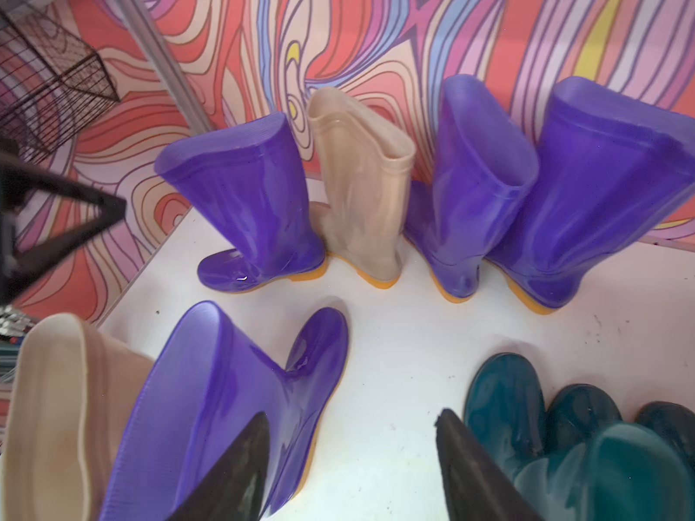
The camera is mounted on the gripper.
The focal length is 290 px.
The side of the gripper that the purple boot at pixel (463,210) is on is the right.
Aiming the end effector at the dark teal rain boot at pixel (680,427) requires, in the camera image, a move down.
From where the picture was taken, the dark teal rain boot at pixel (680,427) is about 12.5 in away.
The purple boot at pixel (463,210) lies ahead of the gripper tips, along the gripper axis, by 9.3 in.
